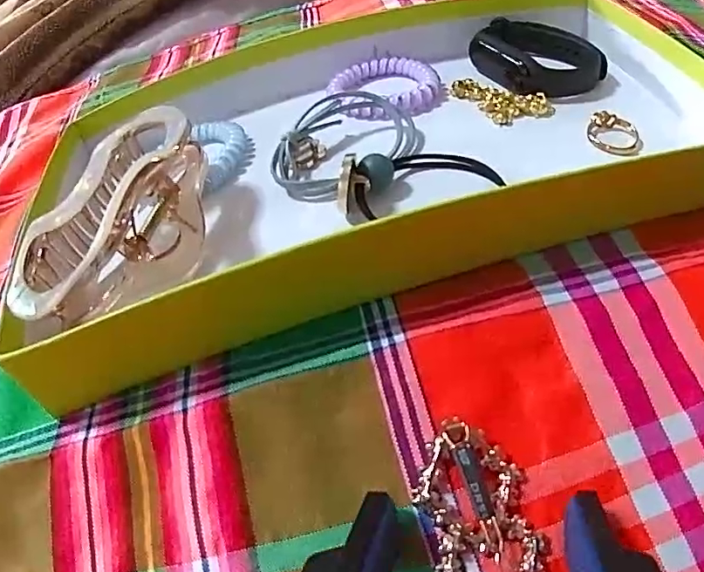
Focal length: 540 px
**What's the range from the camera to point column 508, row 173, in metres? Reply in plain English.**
Looking through the camera, point column 508, row 173 is about 0.19 metres away.

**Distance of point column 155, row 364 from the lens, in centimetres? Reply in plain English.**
The depth of point column 155, row 364 is 15 centimetres.

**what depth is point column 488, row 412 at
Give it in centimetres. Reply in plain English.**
The camera is separated from point column 488, row 412 by 13 centimetres.

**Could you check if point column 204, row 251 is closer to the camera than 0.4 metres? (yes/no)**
yes

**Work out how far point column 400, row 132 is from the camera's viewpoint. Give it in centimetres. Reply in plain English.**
Seen from the camera, point column 400, row 132 lies at a depth of 21 centimetres.

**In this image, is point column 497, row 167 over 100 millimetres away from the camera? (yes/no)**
yes

